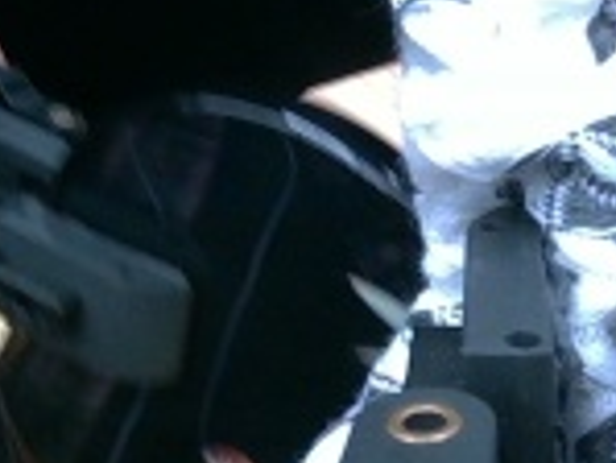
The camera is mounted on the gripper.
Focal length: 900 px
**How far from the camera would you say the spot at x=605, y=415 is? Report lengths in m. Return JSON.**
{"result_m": 0.086}

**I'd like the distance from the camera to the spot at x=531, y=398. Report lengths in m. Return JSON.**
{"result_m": 0.072}

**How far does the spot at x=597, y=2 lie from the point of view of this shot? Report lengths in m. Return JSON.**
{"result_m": 0.090}

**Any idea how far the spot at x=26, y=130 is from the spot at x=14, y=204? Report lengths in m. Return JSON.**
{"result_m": 0.033}

